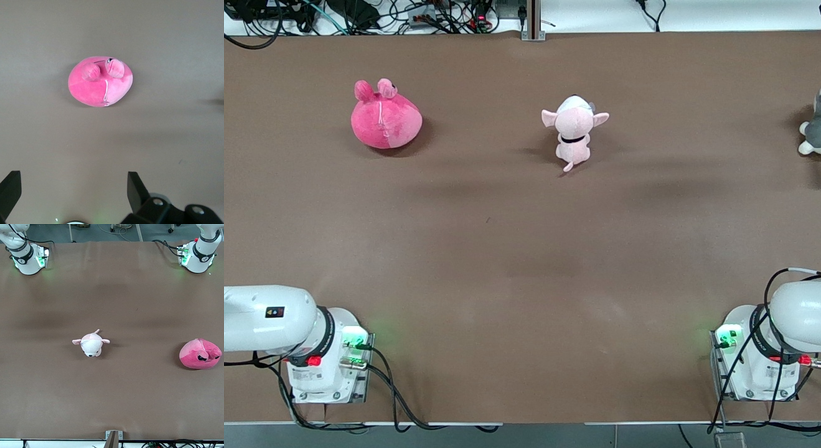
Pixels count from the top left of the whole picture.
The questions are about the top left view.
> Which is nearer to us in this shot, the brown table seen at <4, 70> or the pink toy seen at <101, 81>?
pink toy
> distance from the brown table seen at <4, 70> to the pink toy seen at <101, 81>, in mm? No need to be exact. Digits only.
358
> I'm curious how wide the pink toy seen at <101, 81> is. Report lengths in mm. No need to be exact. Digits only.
188
